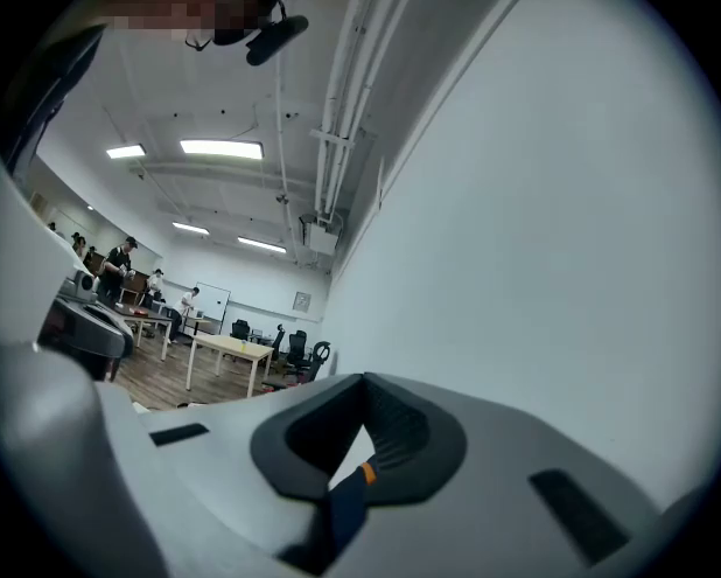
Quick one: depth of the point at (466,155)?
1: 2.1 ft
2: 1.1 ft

2: 1.1 ft

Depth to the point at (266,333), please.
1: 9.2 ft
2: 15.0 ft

2: 15.0 ft

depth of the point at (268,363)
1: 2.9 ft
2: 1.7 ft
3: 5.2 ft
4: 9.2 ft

4: 9.2 ft

